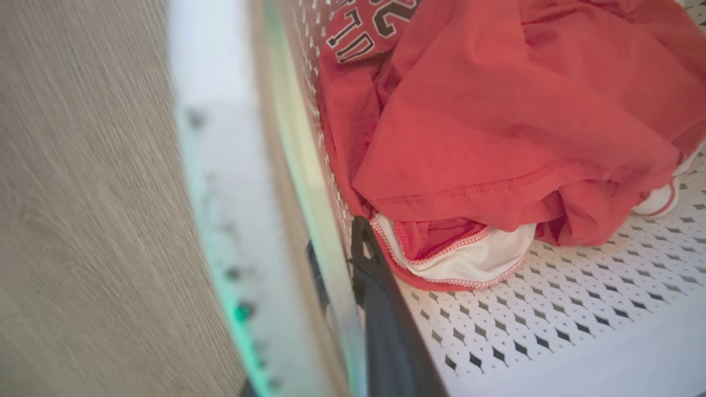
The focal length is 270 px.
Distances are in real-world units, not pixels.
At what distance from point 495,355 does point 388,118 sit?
4.99 inches

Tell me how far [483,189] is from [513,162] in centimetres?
2.0

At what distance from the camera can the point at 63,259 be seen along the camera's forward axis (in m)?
0.236

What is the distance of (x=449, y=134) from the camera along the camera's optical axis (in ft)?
0.425

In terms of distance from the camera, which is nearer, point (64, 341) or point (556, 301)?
point (556, 301)

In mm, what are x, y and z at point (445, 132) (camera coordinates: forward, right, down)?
(129, 45, -27)

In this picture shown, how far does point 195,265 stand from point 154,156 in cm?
10.8

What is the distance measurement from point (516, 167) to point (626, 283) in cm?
10.0

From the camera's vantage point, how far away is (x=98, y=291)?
25.1cm

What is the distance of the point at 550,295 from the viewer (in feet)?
0.495

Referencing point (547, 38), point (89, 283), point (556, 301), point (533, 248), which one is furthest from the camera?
point (89, 283)

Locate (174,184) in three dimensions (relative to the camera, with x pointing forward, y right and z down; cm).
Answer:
(23.4, -15.5, -0.4)

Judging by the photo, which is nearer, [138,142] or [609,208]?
[609,208]

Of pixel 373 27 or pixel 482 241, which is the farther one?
pixel 482 241

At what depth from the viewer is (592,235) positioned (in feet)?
0.517

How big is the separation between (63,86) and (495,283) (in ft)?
1.126

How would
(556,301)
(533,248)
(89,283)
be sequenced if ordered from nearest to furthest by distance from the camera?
(556,301) → (533,248) → (89,283)

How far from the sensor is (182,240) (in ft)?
0.820

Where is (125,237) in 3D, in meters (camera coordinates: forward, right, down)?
(0.240, -0.206, 0.045)

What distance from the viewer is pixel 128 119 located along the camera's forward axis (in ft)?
0.701

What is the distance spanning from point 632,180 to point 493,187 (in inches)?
3.08

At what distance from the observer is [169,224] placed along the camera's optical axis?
0.244 m

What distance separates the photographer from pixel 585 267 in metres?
0.161
